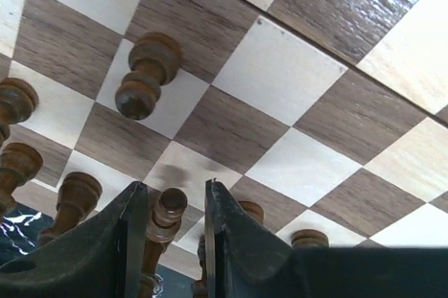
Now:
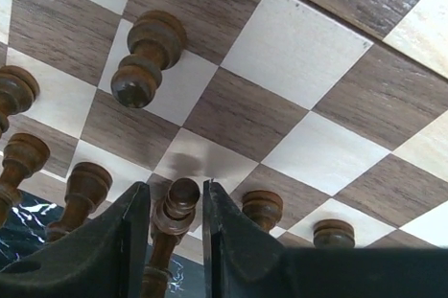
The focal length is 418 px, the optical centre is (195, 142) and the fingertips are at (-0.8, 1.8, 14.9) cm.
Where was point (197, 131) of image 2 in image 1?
[187, 144]
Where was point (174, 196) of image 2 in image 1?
[163, 204]
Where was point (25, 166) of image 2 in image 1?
[20, 174]
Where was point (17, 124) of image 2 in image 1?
[13, 133]
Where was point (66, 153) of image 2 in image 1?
[59, 163]
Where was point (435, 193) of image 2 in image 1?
[401, 204]
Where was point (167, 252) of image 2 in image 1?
[153, 259]
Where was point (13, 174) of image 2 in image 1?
[8, 182]
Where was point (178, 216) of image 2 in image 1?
[166, 224]
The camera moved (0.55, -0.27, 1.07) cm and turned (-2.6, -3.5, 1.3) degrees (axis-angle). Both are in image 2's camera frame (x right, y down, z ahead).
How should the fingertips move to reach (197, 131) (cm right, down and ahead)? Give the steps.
Same point in image 1: (187, 144)
Lens distortion: small
Corrected for the turn = (187, 144) rotated by (2.6, 3.5, -1.3) degrees = (212, 125)
Shift in x = 212 − 197 = 15 px
Pixels from centre = 212 − 195 = 17 px
Depth = (focal length × move right − pixels from centre × move ahead) / shift = (418 × 0.55 − 17 × 1.07) / 15 = (229.9 − 18.19) / 15 = 211.71 / 15 = 14.1 cm
Right of the camera = (x − centre x) × depth / focal length = (197 − 195) × 14.1 / 418 = 0.1 cm
Down from the camera = (y − centre y) × depth / focal length = (131 − 142) × 14.1 / 418 = -0.4 cm
From the fingertips = (right, down, depth) − fingertips = (0.1, -0.4, 14.1) − (-0.8, 1.8, 14.9) = (0.9, -2.2, -0.8) cm
Between the fingers? no
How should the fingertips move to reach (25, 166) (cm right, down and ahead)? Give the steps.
Same point in image 1: (20, 174)
Lens distortion: small
Corrected for the turn = (20, 174) rotated by (2.6, 3.5, -1.3) degrees = (50, 158)
Shift in x = 50 − 25 = 25 px
Pixels from centre = 50 − 195 = -145 px
Depth = (focal length × move right − pixels from centre × move ahead) / shift = (418 × 0.55 − (-145) × 1.07) / 25 = (229.9 − (-155.15)) / 25 = 385.05 / 25 = 15.4 cm
Right of the camera = (x − centre x) × depth / focal length = (25 − 195) × 15.4 / 418 = -6.3 cm
Down from the camera = (y − centre y) × depth / focal length = (166 − 142) × 15.4 / 418 = 0.9 cm
From the fingertips = (right, down, depth) − fingertips = (-6.3, 0.9, 15.4) − (-0.8, 1.8, 14.9) = (-5.5, -0.9, 0.5) cm
Between the fingers? no
